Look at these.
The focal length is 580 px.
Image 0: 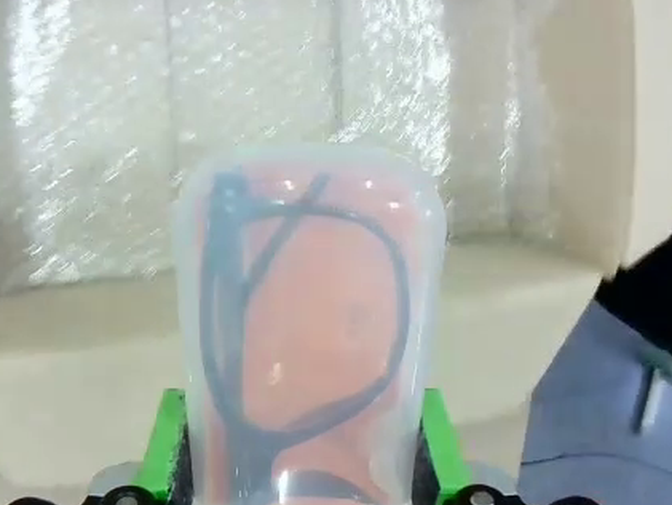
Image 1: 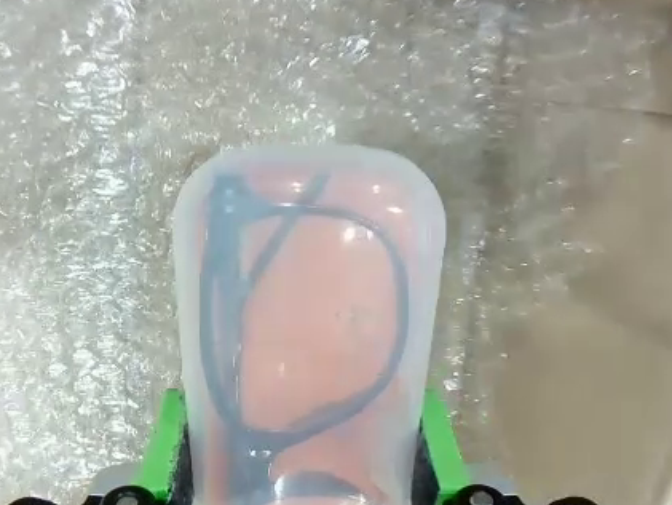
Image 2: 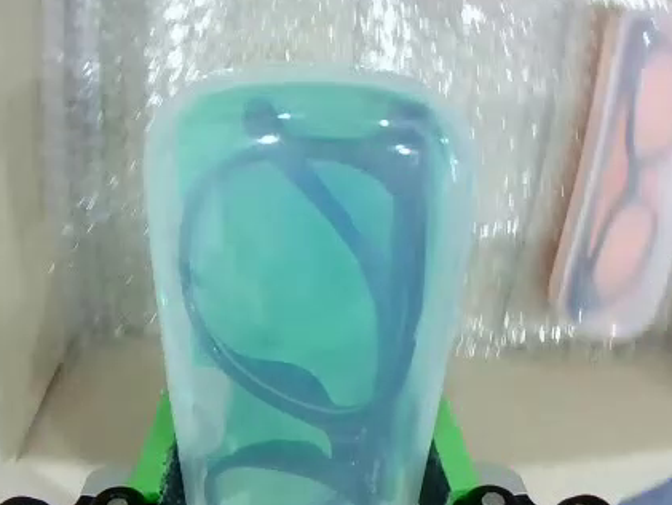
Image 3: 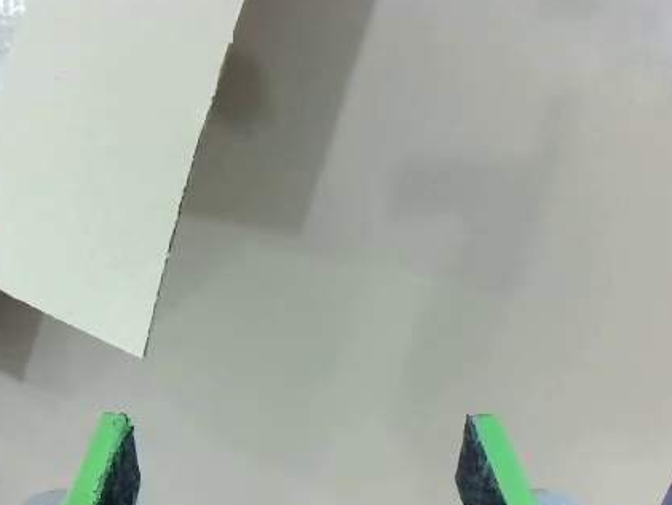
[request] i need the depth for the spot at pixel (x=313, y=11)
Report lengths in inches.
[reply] 13.3 inches.
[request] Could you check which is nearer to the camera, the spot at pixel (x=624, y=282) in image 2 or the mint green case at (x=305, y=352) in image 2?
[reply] The mint green case at (x=305, y=352) in image 2.
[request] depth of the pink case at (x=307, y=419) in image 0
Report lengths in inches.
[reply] 5.0 inches.
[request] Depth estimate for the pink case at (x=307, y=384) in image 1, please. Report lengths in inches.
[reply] 4.8 inches.
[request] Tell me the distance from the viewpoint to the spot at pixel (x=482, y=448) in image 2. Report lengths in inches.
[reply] 9.0 inches.
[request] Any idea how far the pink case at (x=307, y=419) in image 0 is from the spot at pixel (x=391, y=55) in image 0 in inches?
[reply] 10.1 inches.
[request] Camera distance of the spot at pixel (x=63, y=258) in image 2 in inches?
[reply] 9.4 inches.
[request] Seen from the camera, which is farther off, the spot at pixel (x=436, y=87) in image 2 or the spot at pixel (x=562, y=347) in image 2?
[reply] The spot at pixel (x=562, y=347) in image 2.
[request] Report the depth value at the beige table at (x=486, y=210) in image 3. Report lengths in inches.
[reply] 13.3 inches.
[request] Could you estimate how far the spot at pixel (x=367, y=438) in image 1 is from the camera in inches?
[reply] 5.0 inches.
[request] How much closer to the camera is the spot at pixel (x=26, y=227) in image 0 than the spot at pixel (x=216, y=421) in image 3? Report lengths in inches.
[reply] 2.3 inches.
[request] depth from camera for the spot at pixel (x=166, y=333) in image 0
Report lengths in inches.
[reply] 9.6 inches.
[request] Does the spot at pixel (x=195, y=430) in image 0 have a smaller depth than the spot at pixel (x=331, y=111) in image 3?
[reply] Yes.
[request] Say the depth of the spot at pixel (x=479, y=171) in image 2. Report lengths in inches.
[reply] 10.3 inches.
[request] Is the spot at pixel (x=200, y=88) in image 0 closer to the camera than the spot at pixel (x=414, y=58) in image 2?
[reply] No.
